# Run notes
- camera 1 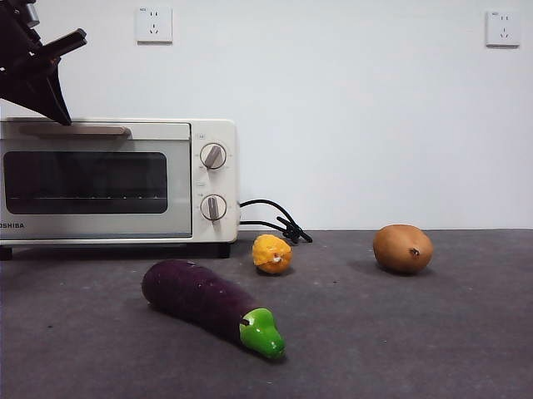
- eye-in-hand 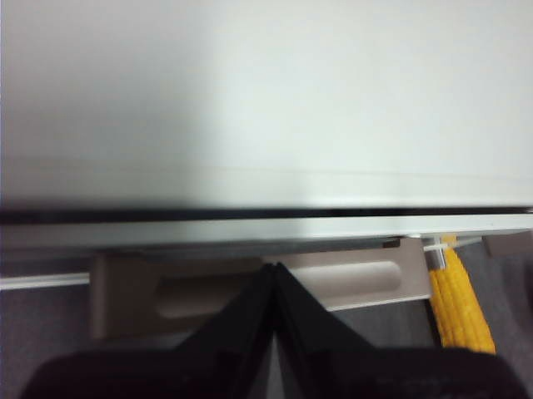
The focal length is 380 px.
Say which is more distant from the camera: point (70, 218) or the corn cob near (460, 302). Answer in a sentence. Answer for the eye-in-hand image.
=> The corn cob near (460, 302) is the farther one.
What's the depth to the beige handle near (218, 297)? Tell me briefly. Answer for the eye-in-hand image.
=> 13.5 centimeters or so.
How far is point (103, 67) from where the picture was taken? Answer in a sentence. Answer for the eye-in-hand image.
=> It's about 11.8 centimeters away.
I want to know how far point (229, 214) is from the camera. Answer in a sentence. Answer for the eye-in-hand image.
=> It's 12.8 centimeters away.
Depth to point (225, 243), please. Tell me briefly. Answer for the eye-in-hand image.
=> About 12.8 centimeters.
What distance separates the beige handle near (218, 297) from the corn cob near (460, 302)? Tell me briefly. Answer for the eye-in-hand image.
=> roughly 31.5 centimeters
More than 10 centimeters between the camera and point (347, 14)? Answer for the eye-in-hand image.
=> Yes.
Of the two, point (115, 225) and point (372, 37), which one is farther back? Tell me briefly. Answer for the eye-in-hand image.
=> Point (372, 37), by depth.
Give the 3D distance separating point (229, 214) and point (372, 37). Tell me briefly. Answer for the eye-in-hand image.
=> Around 10.4 centimeters, point to point.
